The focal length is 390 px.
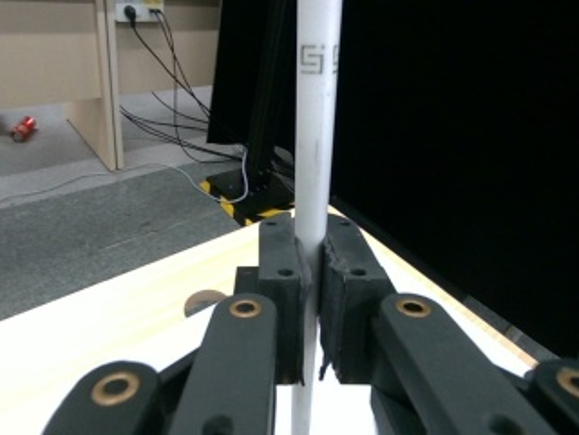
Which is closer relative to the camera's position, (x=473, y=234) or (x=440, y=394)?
(x=440, y=394)

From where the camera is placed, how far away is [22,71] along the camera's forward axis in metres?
1.211

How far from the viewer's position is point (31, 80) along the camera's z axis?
1.247 metres

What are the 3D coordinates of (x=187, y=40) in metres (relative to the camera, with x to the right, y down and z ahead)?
(-0.397, -0.685, 1.501)

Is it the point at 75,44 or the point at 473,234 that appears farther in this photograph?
the point at 75,44

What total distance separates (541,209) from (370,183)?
49.2 cm

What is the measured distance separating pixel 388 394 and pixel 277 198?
1.596 metres

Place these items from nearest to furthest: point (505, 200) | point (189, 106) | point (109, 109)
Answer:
point (505, 200), point (109, 109), point (189, 106)

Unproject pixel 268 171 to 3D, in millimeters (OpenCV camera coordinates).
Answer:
(-89, -193, 1643)

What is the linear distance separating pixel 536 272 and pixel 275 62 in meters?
0.979

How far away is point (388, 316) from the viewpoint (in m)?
0.069

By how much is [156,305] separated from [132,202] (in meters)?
1.228

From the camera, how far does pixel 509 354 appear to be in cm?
39.2

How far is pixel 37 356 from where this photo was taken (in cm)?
31.4

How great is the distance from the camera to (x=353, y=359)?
83 millimetres

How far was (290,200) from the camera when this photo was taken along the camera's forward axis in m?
1.670

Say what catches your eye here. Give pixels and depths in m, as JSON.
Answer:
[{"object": "white stick", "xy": [315, 182], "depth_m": 0.087}]

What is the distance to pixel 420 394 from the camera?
56 mm
